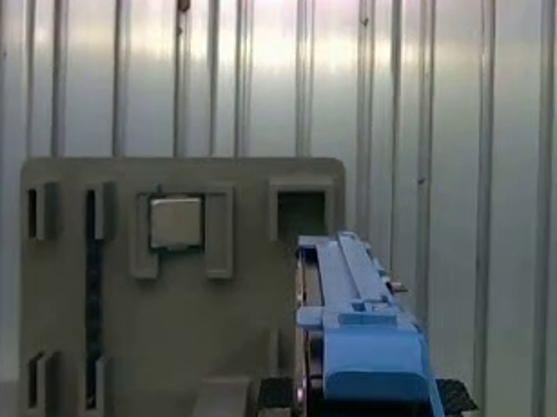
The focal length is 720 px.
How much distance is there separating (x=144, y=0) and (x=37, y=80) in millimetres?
87

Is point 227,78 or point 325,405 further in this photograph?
point 227,78

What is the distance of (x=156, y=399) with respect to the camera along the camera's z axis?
0.479 m

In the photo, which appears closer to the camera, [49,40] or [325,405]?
[325,405]

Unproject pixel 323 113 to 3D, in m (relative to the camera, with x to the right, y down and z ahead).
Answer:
(0.030, -0.062, 0.464)

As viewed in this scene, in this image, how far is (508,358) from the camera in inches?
18.69

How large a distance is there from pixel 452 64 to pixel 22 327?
1.067 ft

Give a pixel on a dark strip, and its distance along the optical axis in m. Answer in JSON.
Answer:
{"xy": [93, 309], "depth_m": 0.466}

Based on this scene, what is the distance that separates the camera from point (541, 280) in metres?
0.470

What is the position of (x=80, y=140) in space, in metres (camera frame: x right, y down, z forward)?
(-0.128, -0.045, 0.470)

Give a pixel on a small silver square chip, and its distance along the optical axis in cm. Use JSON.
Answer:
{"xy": [173, 220], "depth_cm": 45.7}

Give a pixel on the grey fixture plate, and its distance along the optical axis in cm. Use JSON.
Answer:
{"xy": [153, 290], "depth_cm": 47.1}

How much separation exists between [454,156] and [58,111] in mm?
260

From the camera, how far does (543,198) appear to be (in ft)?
1.525

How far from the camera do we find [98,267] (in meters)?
0.467

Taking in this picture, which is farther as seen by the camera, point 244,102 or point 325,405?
point 244,102

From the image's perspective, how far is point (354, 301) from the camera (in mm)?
161

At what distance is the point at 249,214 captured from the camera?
0.463m

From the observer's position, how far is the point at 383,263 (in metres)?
0.470

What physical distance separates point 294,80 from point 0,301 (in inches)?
9.51
